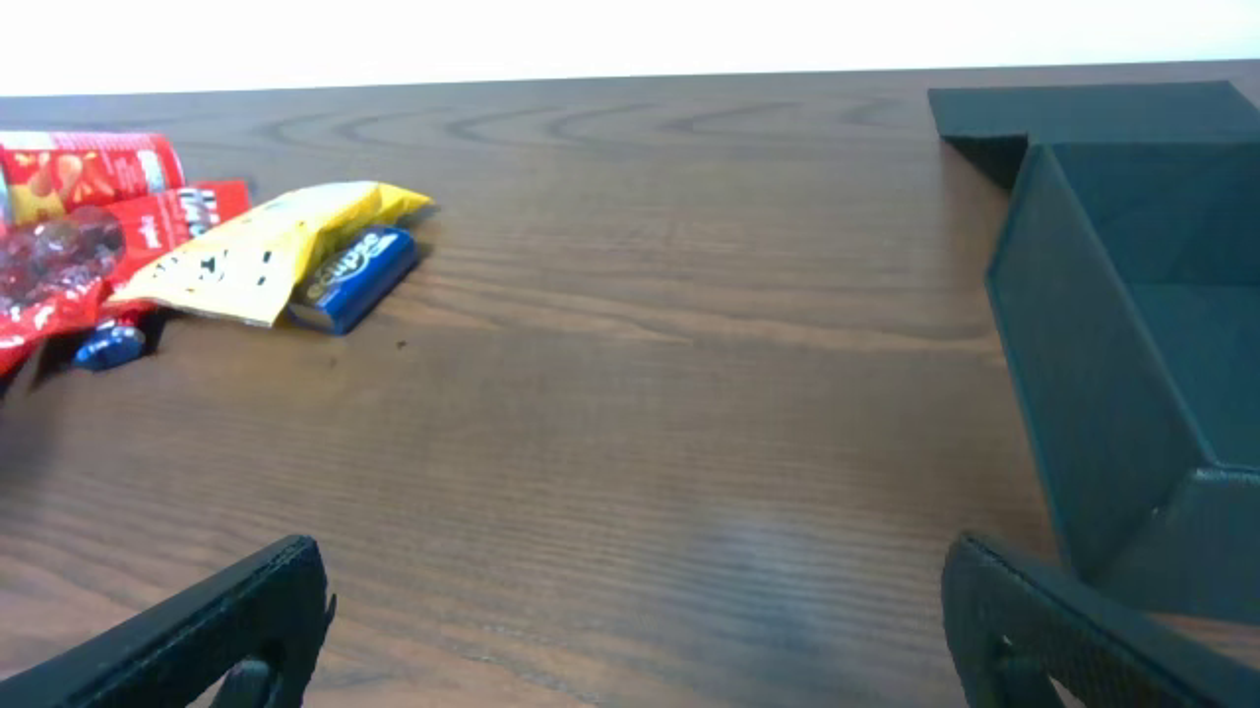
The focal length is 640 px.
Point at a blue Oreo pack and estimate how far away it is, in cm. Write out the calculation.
Position in the image: (339, 294)
Endpoints: (306, 326), (402, 230)
Size in pixels = sqrt((402 - 306)^2 + (326 - 230)^2) = 136 px
Physical size ≈ 8.1 cm
Distance = focal length * physical size / size in pixels = 640 * 8.1 / 136 = 38.1 cm
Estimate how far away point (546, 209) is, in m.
0.43
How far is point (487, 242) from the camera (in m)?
0.41
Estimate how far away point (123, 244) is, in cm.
37.4
